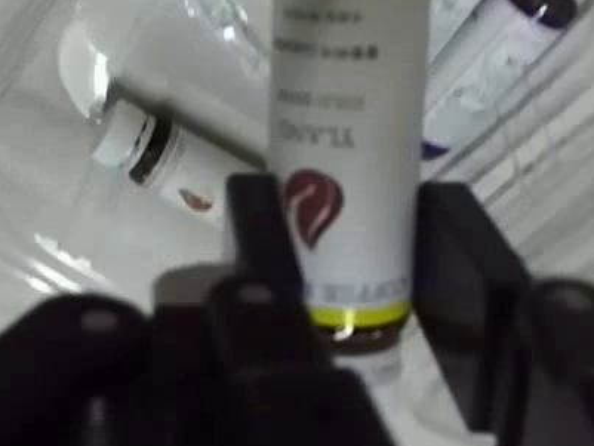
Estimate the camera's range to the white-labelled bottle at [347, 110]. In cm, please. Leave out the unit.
15.9
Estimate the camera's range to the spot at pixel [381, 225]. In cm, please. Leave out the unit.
16.4
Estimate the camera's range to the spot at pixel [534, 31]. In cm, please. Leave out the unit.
32.3
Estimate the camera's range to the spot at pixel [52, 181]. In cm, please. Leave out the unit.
39.4
